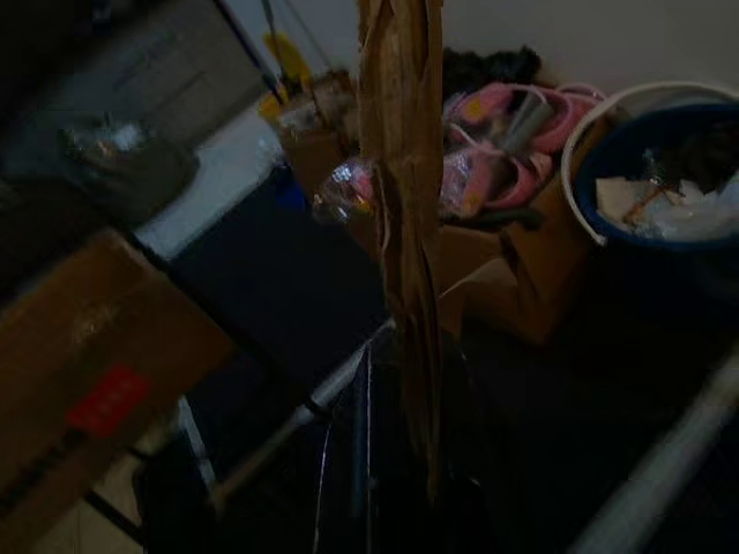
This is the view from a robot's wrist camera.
Which is closer: the point at (x=607, y=532), the point at (x=338, y=125)?
A. the point at (x=338, y=125) B. the point at (x=607, y=532)
B.
i need the depth for the point at (x=528, y=230)
A. 726 mm B. 305 mm C. 470 mm D. 197 mm
A.
For this image, determine the depth of the point at (x=479, y=130).
A. 826 mm B. 199 mm C. 405 mm D. 1685 mm
A.
distance from camera to the point at (x=306, y=110)?
A. 671 mm B. 1375 mm
B.
Along the viewing direction, how far away is the point at (x=517, y=237)?
A. 722 mm B. 359 mm
A.
What's the camera's distance to the point at (x=676, y=106)?
A. 196 mm B. 377 mm C. 725 mm
C.
The point at (x=306, y=110) and the point at (x=338, y=125): distance?
A. 109 mm B. 69 mm
A.
